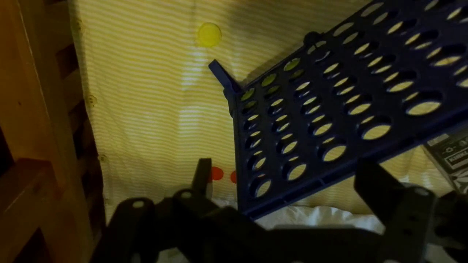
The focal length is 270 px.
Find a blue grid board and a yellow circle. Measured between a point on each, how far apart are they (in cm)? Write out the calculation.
Blue grid board: at (333, 81), depth ~ 25.8 cm
Yellow circle: at (208, 30), depth ~ 36.5 cm
Gap across the image ~ 15.9 cm
Depth gap = 36.5 - 25.8 = 10.7 cm
Straight-line distance = sqrt(gap across the image**2 + depth gap**2) = sqrt(15.9**2 + 10.7**2) = 19.2 cm
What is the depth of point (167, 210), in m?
0.112
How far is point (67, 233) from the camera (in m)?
0.431
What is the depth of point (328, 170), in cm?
19.7
